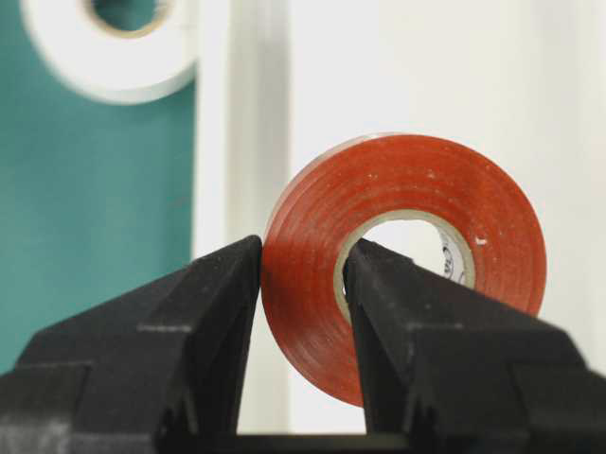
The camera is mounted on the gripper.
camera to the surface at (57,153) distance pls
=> 249 millimeters
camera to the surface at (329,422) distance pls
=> 250 millimeters
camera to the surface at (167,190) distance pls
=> 255 millimeters
